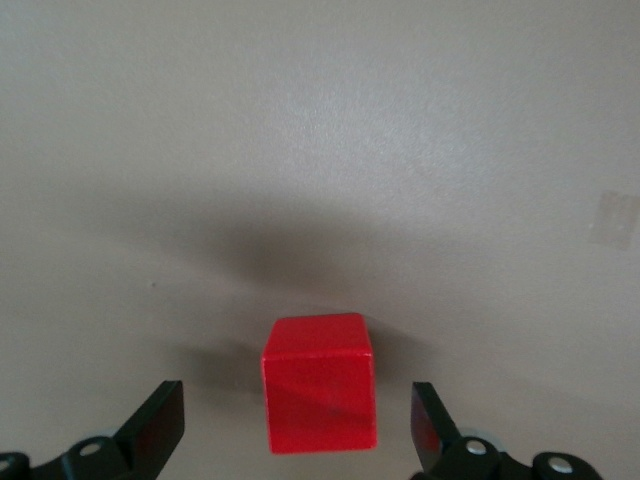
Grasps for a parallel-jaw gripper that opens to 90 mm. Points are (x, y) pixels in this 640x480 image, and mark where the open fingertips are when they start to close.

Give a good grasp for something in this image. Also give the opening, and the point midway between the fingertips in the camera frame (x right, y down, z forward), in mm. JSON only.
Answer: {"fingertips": [[251, 376], [390, 366]], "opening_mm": 73, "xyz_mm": [-1, 66, 201]}

